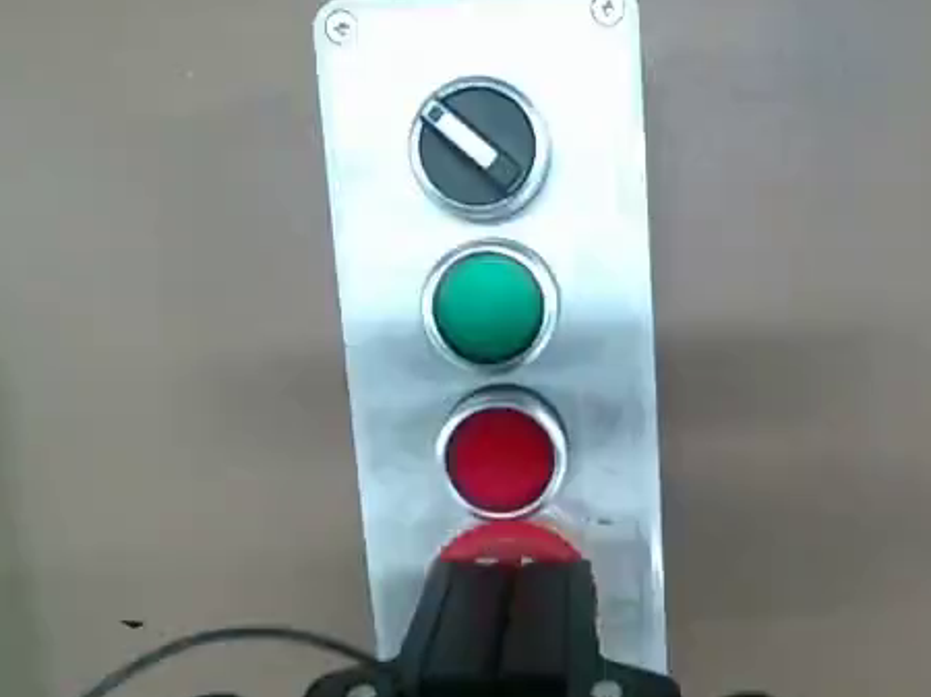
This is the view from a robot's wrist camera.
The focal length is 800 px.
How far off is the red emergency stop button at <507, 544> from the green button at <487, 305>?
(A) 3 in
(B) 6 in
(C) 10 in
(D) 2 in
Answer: D
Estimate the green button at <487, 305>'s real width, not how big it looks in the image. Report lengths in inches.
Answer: 1 in
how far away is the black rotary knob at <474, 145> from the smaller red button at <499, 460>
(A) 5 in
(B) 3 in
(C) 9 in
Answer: B
